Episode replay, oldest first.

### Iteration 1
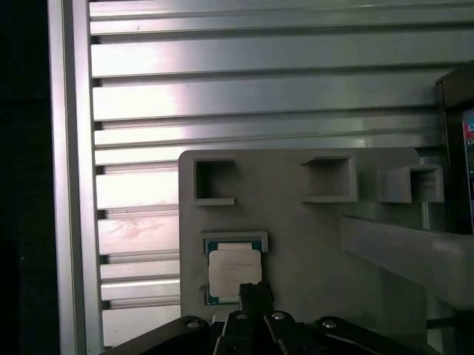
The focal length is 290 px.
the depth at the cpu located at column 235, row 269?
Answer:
In this image, the depth of the cpu located at column 235, row 269 is roughly 24.0 centimeters.

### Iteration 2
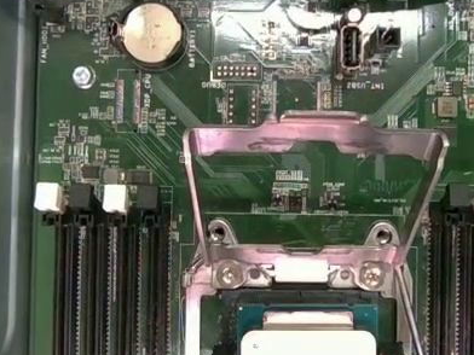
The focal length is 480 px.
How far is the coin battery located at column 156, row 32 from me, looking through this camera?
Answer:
The estimated depth of the coin battery located at column 156, row 32 from the camera is 16.0 centimeters.
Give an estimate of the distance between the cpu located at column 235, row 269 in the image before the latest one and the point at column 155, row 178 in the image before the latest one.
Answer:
The point at column 155, row 178 in the image before the latest one lies at a distance from the cpu located at column 235, row 269 in the image before the latest one of about 10.6 centimeters.

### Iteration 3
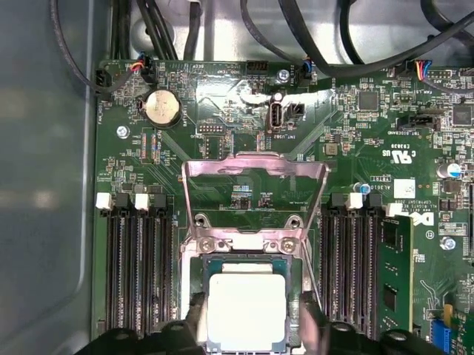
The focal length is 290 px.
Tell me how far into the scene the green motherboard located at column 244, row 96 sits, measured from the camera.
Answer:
From the viewpoint of this photo, the green motherboard located at column 244, row 96 is 17.7 centimeters away.

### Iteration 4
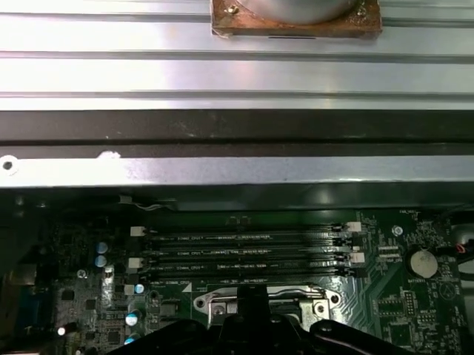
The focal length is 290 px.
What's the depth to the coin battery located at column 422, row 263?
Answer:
The camera sees the coin battery located at column 422, row 263 at a depth of 21.1 centimeters.

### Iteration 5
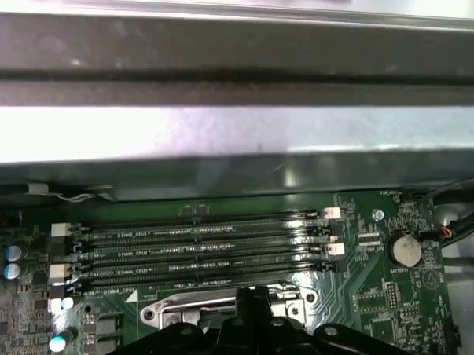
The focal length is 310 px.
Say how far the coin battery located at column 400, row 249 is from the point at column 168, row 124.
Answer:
The point at column 168, row 124 lies at a distance from the coin battery located at column 400, row 249 of about 20.3 centimeters.
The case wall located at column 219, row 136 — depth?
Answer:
Relative to the camera, the case wall located at column 219, row 136 sits at a depth of 4.0 centimeters.
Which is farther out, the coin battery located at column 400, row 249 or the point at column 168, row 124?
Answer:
Comparing how far the coin battery located at column 400, row 249 and the point at column 168, row 124 are from the camera, the farther is the coin battery located at column 400, row 249.
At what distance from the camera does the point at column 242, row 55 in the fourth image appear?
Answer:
The scene depth at the point at column 242, row 55 in the fourth image is 26.7 centimeters.
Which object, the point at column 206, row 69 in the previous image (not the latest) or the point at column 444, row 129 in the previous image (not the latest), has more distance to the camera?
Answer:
Of the point at column 206, row 69 in the previous image (not the latest) and the point at column 444, row 129 in the previous image (not the latest), the one with the larger depth is the point at column 206, row 69 in the previous image (not the latest).
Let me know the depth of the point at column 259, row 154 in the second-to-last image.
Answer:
Along the camera's viewing axis, the point at column 259, row 154 in the second-to-last image is 7.1 centimeters out.
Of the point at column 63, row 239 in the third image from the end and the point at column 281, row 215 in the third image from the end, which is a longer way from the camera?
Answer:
Between the point at column 63, row 239 in the third image from the end and the point at column 281, row 215 in the third image from the end, the object deeper in the scene is the point at column 281, row 215 in the third image from the end.
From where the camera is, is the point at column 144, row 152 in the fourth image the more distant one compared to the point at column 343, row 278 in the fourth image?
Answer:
no
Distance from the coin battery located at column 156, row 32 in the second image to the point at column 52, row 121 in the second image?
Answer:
The coin battery located at column 156, row 32 in the second image lies at a distance from the point at column 52, row 121 in the second image of about 4.7 centimeters.
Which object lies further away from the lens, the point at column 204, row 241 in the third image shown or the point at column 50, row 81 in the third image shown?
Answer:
Depth comparison of the point at column 204, row 241 in the third image shown and the point at column 50, row 81 in the third image shown: the farther is the point at column 204, row 241 in the third image shown.
